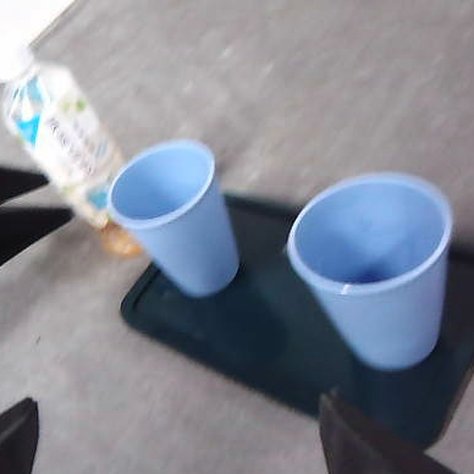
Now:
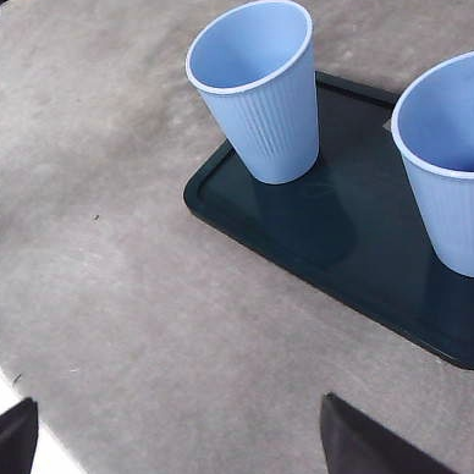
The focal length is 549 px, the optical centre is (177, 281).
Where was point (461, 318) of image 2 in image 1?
[381, 408]
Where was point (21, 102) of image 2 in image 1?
out of view
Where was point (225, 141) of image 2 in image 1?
[152, 262]
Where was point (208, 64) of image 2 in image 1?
[129, 198]
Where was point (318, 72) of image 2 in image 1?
[228, 197]
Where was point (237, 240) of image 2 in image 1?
[175, 351]
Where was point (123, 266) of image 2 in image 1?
[68, 387]
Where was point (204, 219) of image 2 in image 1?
[142, 333]
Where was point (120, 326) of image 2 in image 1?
[69, 449]
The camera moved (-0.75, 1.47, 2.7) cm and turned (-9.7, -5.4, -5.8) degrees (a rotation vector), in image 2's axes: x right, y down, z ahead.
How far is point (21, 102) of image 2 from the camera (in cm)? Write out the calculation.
Match in image 1: out of view, so can't triangulate
Depth: about 65.2 cm
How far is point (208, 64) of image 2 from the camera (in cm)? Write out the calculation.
Match in image 1: (129, 198)
Lens distortion: small
Corrected for the turn = (129, 198) rotated by (9.7, 5.4, 5.8) degrees = (194, 98)
Parallax in y = 98 - 64 = 34 px
Pixels from centre = 98 - 281 = -183 px
Depth = (focal length * move down - pixels from centre * move ahead) / parallax = (549 * 1.47 - (-183) * 2.7) / 34 = (807.03 - (-494.1)) / 34 = 1301.13 / 34 = 38.3 cm
